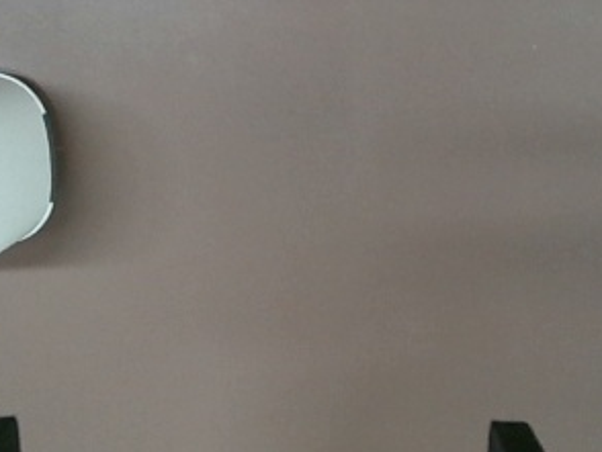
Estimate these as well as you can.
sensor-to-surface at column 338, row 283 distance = 25.3 in
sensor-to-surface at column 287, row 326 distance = 25.7 in
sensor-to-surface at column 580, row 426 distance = 26.2 in
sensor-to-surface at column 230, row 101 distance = 24.0 in
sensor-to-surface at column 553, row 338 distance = 25.5 in
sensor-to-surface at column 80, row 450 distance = 27.0 in
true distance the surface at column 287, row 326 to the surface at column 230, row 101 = 7.4 in
